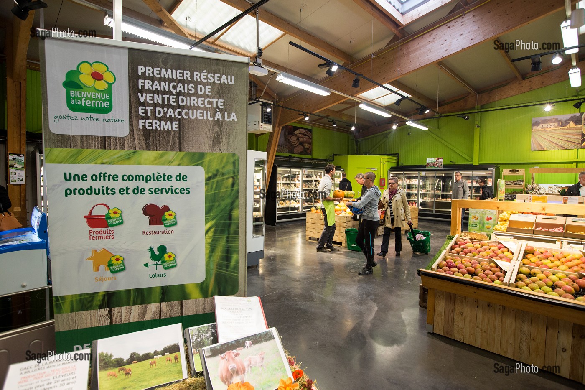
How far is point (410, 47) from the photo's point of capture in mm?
6746

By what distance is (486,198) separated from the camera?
9805 millimetres

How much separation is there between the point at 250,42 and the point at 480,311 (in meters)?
6.44

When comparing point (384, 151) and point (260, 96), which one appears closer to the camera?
point (260, 96)

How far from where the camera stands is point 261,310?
4.39 ft

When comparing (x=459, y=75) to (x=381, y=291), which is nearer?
(x=381, y=291)

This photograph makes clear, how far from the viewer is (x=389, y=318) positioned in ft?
11.3

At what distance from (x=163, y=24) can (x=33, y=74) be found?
385 cm

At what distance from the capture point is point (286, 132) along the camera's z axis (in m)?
12.8

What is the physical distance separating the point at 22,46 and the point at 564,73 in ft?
47.5

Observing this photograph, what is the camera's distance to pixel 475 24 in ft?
18.9

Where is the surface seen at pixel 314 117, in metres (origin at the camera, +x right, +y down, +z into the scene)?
(1.01, -3.59, 13.30)

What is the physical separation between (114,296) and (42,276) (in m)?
1.96

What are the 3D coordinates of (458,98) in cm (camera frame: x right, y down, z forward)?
(709, -412, 1234)

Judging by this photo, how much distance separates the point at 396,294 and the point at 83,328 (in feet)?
12.8

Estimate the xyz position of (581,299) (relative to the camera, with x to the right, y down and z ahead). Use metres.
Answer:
(2.40, 0.87, 2.40)

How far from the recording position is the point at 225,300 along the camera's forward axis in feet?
4.33

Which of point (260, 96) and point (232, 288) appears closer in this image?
point (232, 288)

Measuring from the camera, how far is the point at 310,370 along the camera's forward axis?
2496 mm

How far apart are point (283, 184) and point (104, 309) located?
10160 mm

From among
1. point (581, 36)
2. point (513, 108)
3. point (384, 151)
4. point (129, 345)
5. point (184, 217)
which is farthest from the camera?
point (384, 151)

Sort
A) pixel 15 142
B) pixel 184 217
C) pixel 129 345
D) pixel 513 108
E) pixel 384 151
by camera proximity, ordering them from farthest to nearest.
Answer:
pixel 384 151 → pixel 513 108 → pixel 15 142 → pixel 184 217 → pixel 129 345

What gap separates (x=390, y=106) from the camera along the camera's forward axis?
12.4m
